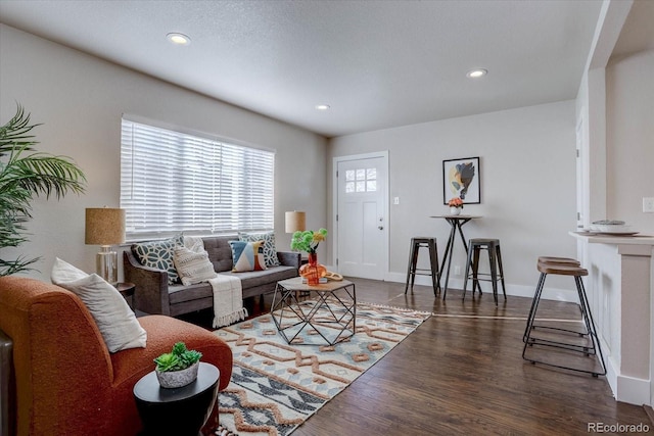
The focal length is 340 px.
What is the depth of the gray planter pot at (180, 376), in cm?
127.7
